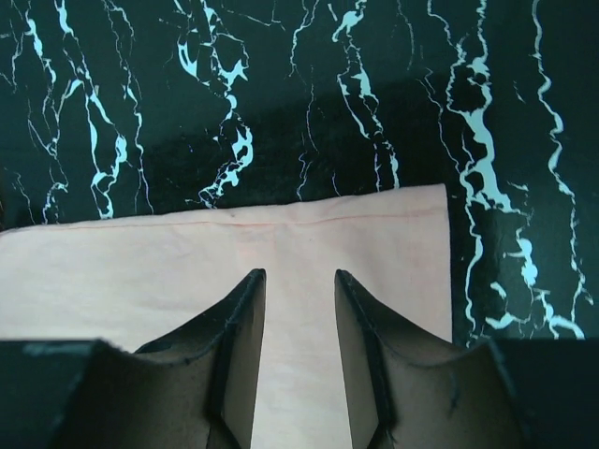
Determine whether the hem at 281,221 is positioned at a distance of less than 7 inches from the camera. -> Nope
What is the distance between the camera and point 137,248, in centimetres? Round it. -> 30 centimetres
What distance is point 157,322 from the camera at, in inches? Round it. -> 12 inches
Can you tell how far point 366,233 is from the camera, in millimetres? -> 242 millimetres
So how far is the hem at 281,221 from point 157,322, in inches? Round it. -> 6 inches
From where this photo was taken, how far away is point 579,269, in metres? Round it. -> 0.21 metres
